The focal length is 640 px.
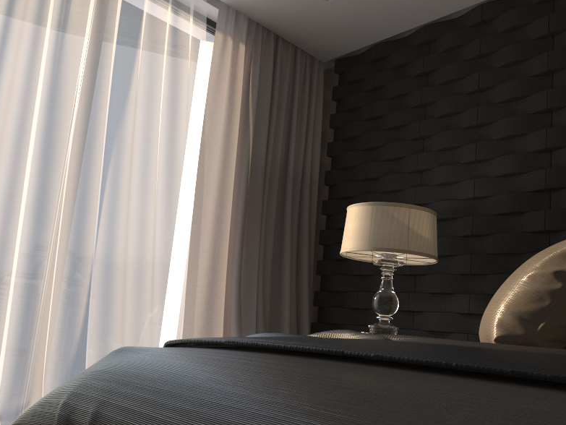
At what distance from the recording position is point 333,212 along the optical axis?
412 cm

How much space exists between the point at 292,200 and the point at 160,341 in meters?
1.21

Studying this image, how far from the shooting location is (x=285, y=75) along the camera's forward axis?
13.7ft

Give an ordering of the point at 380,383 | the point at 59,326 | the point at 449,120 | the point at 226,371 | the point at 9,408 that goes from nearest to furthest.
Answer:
the point at 380,383 → the point at 226,371 → the point at 9,408 → the point at 59,326 → the point at 449,120

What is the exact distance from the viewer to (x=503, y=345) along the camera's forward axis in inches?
58.4

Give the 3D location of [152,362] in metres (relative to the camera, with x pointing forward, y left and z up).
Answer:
(1.30, 0.26, -0.30)

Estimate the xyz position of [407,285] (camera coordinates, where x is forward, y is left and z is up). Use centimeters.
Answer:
(353, -70, -41)

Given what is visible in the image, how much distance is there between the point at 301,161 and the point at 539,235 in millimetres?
1725

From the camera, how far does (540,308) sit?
5.48ft

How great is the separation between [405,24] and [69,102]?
78.5 inches

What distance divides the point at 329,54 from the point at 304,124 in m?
0.52

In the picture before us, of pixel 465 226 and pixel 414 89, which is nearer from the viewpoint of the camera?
pixel 465 226

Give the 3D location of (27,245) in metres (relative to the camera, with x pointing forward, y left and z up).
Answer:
(2.94, 1.15, -0.15)

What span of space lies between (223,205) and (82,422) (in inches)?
98.0

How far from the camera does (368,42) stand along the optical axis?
4076 millimetres

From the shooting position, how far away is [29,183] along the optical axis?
2.97m

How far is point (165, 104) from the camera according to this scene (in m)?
3.54

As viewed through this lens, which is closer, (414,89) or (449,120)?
(449,120)

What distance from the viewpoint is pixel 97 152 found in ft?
10.3

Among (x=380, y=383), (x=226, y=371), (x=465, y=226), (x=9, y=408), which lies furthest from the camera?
(x=465, y=226)

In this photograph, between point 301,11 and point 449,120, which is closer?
point 449,120

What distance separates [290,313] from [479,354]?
9.79ft

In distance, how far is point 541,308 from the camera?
1669 millimetres
